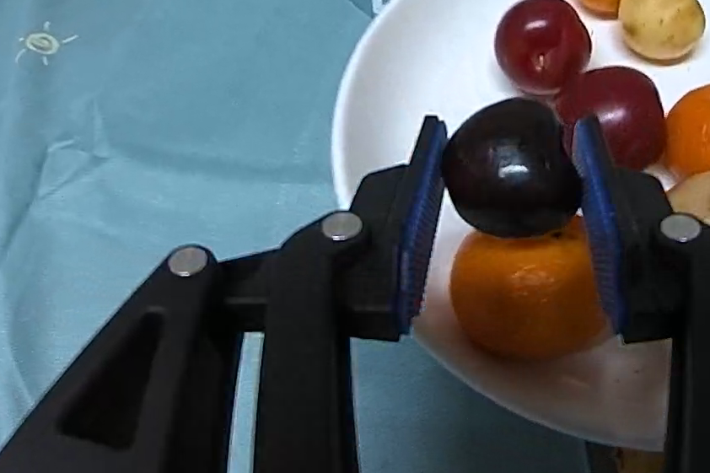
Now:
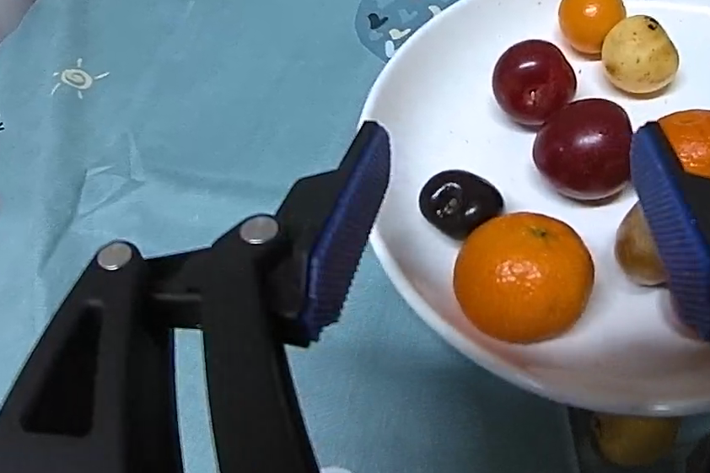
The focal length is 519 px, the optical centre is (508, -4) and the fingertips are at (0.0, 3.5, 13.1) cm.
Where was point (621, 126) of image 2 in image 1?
[650, 99]
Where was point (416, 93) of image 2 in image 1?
[407, 54]
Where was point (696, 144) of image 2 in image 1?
out of view
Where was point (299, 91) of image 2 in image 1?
[278, 52]
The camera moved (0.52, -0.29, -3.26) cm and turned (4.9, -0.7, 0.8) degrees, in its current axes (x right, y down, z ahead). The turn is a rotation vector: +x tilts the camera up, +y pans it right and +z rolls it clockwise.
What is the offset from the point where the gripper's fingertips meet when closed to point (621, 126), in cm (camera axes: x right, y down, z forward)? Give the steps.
Same point in image 1: (650, 99)
Lens distortion: small
Without the rotation = (650, 99) rotated by (-4.9, 0.7, -0.8) degrees = (662, 144)
Parallax in x = 662 - 621 = 41 px
Pixels from centre = 662 - 508 = 154 px
Depth = (focal length · move right - pixels from centre · move ahead) / parallax = (519 · 0.52 - 154 · (-3.26)) / 41 = (269.88 - (-502.04)) / 41 = 771.92 / 41 = 18.8 cm
Right of the camera ≈ 4.3 cm
Down from the camera ≈ 4.9 cm
From the fingertips = (right, down, depth) - fingertips = (4.3, 4.9, 18.8) - (0.0, 3.5, 13.1) = (4.3, 1.4, 5.7) cm
Between the fingers? no
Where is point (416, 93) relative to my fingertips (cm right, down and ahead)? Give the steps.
Same point in image 1: (407, 54)
Lens distortion: small
Without the rotation = (407, 54) rotated by (-4.9, 0.7, -0.8) degrees = (413, 101)
Parallax in y = 101 - 93 = 8 px, too small to triangulate
Estimated depth ≈ 24.2 cm
Right of the camera = (x - centre x) · depth / focal length = (416 - 508) · 24.2 / 519 = -4.3 cm
Down from the camera = (y - centre y) · depth / focal length = (93 - (-4)) · 24.2 / 519 = 4.5 cm
From the fingertips = (right, down, depth) - fingertips = (-4.3, 4.5, 24.2) - (0.0, 3.5, 13.1) = (-4.3, 1.0, 11.1) cm
Between the fingers? no
